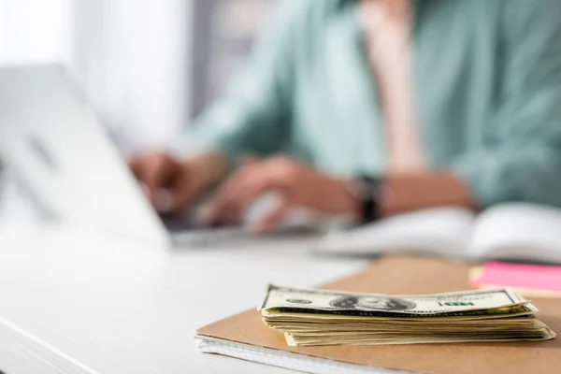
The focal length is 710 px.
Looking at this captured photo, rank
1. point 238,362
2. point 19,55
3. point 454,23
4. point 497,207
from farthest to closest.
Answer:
point 19,55, point 454,23, point 497,207, point 238,362

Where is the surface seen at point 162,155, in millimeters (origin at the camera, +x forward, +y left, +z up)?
(1265, 212, 56)

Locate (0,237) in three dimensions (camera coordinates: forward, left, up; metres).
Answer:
(1.08, 0.43, -0.08)

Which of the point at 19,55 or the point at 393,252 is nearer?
the point at 393,252

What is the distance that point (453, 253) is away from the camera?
916 millimetres

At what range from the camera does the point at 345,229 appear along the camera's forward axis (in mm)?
1176

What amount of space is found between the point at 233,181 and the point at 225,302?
20.1 inches

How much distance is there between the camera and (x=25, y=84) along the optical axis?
945mm

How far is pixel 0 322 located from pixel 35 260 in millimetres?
297

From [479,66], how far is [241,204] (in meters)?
0.65

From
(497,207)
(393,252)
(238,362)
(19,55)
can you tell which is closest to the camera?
(238,362)

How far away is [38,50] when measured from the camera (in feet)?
11.1

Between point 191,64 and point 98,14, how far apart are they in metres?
0.56

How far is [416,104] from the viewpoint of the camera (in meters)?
1.56

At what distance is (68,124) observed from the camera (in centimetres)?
92

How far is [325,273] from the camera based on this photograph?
2.77ft

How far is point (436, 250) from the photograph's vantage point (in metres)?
0.93

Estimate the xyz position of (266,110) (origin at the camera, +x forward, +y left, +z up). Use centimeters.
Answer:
(183, 4, 20)

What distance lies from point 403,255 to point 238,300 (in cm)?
31

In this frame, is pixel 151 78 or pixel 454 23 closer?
pixel 454 23

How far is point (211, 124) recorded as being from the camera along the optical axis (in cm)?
177

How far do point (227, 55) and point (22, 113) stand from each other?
266cm

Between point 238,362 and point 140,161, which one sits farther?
point 140,161
